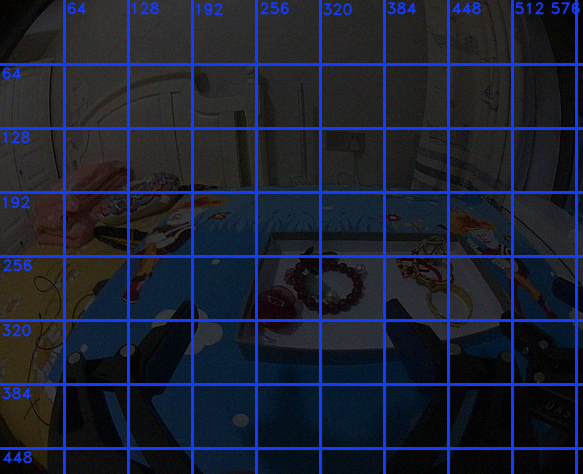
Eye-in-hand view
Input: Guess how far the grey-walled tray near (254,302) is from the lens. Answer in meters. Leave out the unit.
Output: 0.213
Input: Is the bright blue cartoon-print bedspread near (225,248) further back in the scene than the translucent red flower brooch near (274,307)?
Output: yes
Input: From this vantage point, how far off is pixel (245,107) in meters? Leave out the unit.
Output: 0.799
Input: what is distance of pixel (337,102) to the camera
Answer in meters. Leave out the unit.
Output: 0.811
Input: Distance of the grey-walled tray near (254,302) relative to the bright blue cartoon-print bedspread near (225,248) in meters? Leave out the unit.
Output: 0.142
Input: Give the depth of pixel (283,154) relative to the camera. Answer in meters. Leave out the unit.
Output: 0.958
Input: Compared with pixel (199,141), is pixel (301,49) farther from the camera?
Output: no
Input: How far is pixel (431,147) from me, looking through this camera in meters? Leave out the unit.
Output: 0.615
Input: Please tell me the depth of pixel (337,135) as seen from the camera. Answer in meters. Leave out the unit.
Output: 0.887
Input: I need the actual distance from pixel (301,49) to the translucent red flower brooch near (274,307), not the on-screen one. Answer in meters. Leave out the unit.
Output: 0.998
